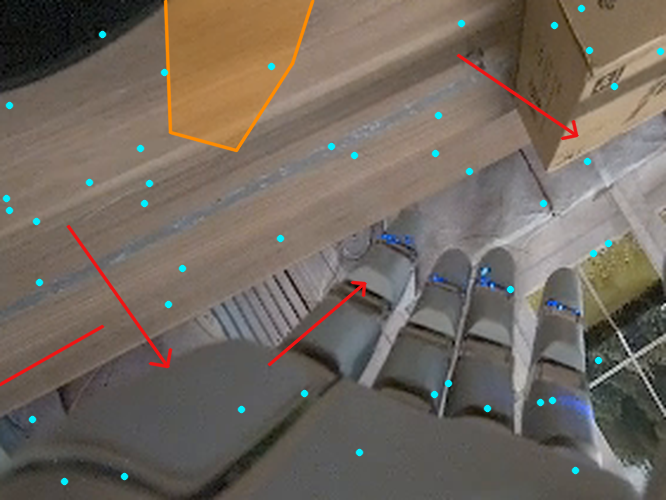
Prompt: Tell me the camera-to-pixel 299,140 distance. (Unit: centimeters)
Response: About 35.5 cm

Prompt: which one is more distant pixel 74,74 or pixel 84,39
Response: Pixel 74,74

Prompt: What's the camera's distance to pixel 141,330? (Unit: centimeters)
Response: About 61.2 cm

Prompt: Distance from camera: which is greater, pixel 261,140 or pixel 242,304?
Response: Pixel 242,304

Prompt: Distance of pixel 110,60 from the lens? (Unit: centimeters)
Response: About 23.2 cm

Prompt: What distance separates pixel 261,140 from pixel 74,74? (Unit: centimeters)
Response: About 11.5 cm

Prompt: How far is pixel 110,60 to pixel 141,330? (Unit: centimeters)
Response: About 41.8 cm

